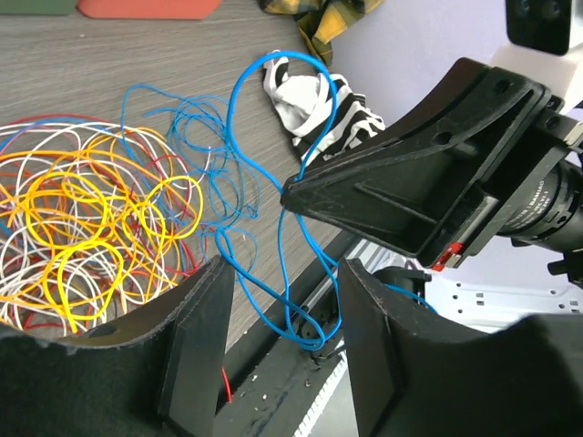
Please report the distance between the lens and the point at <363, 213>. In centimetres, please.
It's roughly 18.5 centimetres from the lens.
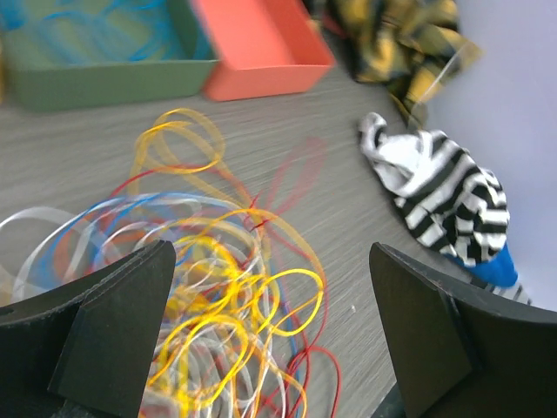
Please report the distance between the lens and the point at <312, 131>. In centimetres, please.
It's roughly 47.8 centimetres from the lens.
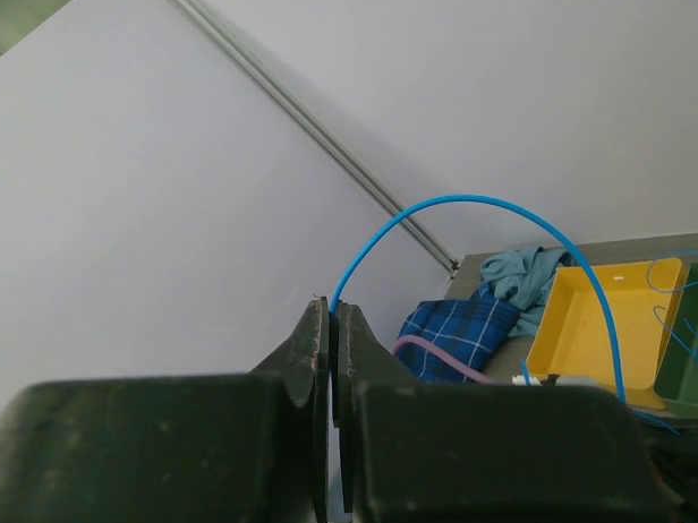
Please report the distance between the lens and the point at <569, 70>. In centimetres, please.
It's roughly 57.4 centimetres from the lens.
